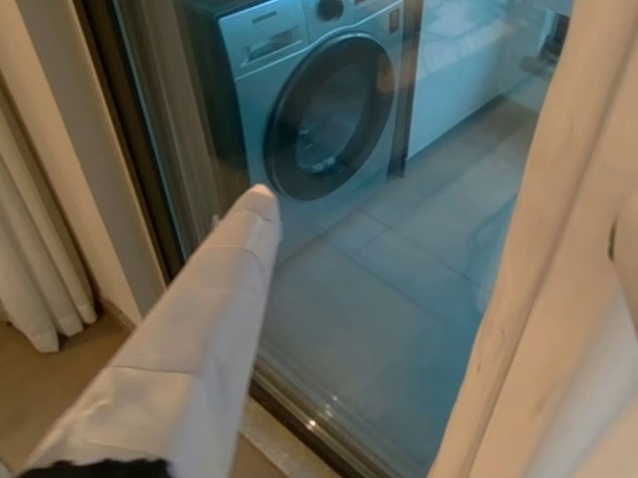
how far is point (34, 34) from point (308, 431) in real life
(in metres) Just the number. 1.00
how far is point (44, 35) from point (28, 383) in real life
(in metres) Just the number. 0.94
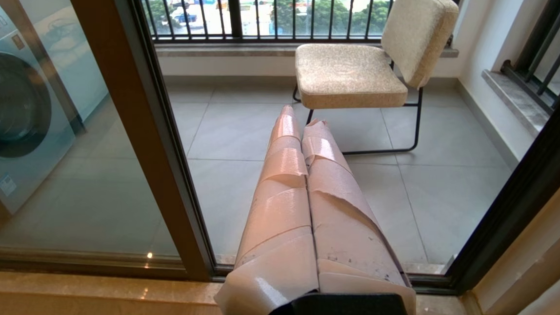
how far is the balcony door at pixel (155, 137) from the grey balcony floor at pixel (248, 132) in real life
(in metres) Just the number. 1.30
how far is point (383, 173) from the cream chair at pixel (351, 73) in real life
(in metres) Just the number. 0.57
